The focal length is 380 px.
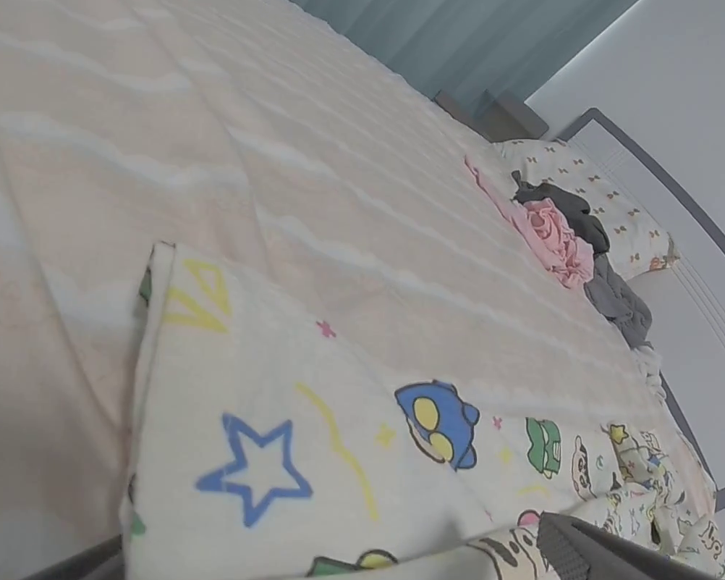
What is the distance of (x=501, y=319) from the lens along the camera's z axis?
30.7 cm

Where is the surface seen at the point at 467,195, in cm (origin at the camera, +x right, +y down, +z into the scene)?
(15.6, -14.2, 54.7)

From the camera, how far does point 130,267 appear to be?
0.370 ft

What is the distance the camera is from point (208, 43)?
0.300m

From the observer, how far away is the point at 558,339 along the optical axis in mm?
395

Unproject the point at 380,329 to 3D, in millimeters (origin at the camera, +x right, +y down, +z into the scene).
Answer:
(9, 20, 185)

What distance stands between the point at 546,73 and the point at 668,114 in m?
0.647

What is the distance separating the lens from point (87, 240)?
4.22 inches

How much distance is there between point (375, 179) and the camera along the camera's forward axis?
1.056ft

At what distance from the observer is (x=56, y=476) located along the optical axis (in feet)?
0.209

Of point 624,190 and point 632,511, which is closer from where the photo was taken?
point 632,511

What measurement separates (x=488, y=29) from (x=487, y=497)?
1794 millimetres

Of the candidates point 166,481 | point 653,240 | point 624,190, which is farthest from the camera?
point 624,190

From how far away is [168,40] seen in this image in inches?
9.74

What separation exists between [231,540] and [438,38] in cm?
166.2

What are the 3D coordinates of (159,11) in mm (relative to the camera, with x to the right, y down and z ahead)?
(-179, -255, 273)

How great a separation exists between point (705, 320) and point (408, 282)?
4.066ft

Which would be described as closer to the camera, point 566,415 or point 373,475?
point 373,475

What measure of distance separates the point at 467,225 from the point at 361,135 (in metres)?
0.156

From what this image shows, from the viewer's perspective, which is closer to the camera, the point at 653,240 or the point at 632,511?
the point at 632,511

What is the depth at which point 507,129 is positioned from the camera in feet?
5.204

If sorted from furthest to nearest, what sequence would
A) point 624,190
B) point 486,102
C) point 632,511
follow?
point 486,102 > point 624,190 > point 632,511

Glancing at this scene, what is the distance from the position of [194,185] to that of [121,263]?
0.059 metres
